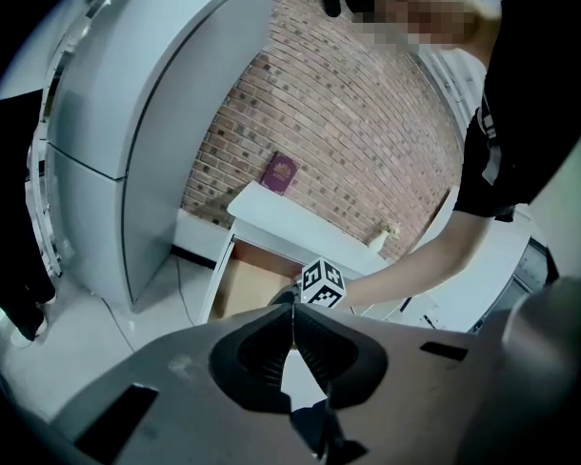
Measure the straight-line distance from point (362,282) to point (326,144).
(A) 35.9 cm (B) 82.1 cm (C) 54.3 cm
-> B
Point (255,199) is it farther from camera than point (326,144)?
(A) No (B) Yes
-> A
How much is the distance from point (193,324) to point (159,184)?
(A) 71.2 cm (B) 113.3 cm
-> A
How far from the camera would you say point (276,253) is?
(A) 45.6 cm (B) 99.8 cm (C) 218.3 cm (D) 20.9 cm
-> A
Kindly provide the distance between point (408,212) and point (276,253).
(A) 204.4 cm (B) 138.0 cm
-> B
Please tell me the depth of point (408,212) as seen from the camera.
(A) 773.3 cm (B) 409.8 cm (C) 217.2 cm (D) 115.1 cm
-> D
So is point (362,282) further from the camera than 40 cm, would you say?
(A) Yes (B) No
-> B
